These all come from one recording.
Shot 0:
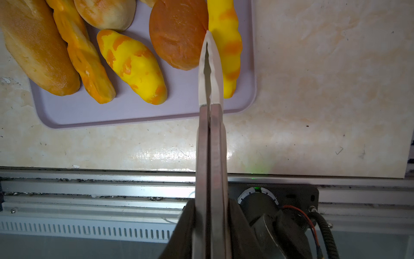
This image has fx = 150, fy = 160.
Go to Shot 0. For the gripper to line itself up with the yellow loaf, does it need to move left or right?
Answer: Left
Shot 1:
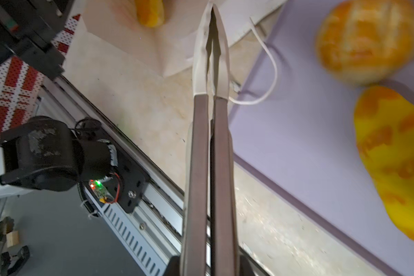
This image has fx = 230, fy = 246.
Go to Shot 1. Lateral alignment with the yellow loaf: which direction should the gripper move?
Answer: Right
